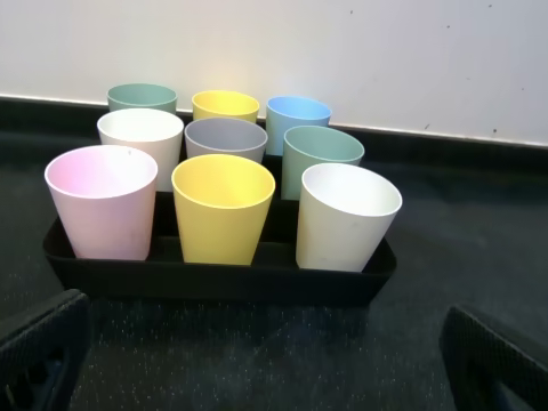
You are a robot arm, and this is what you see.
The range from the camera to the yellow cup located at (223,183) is 12.4 in.
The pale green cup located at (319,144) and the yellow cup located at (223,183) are 5.2 in apart.
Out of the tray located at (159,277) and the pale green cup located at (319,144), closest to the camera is the tray.
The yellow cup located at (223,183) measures 2.6 in across.
